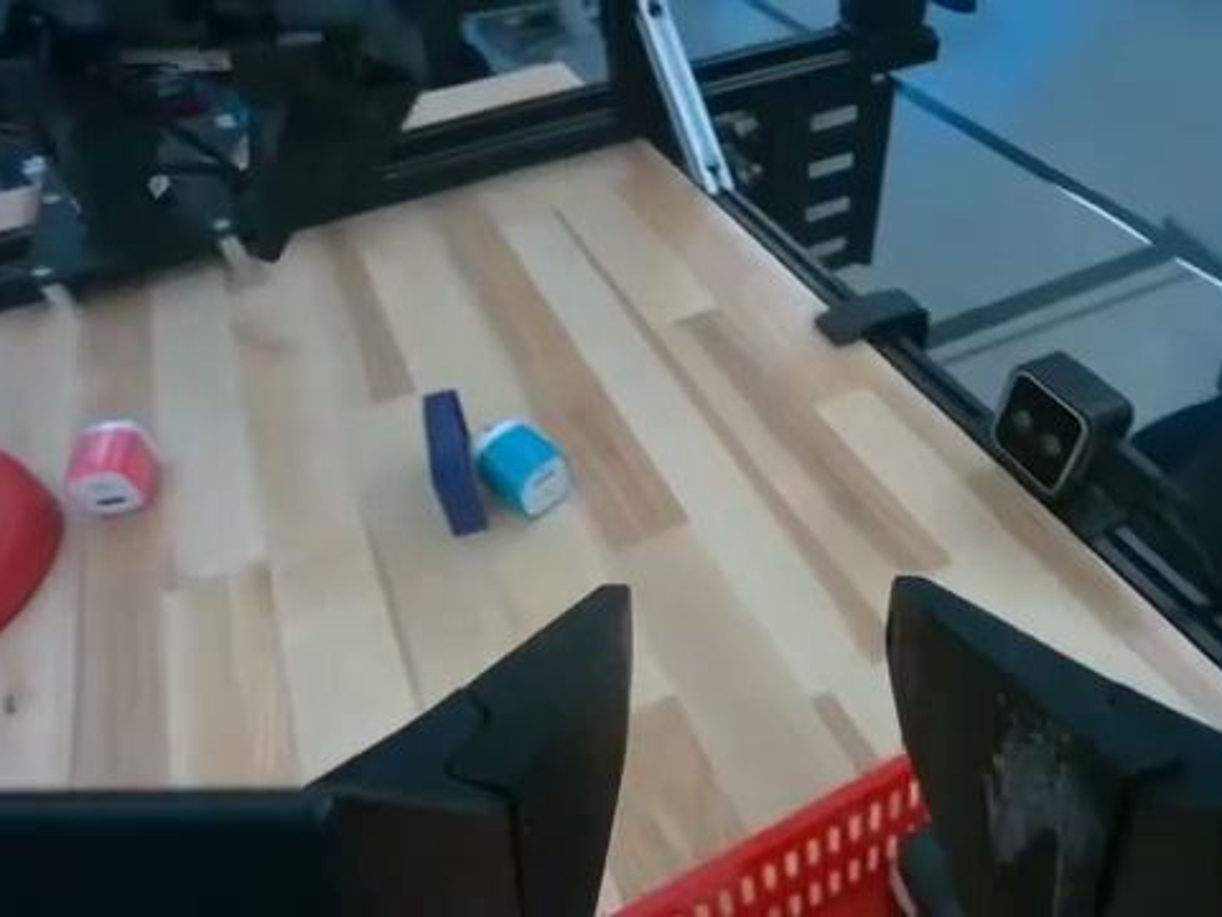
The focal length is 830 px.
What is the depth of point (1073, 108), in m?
2.58
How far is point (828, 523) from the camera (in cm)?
36.7
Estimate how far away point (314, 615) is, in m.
0.35
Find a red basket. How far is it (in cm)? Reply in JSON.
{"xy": [815, 867], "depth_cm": 23.5}
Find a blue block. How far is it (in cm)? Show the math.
Pixel: (441, 406)
Opposite edges: (437, 392), (466, 534)
Size in the image = sqrt((466 - 437)**2 + (534 - 392)**2) = 145 px
Physical size ~ 6.9 cm
Depth = focal length * physical size / size in the image = 830 * 6.9 / 145 = 39.5 cm
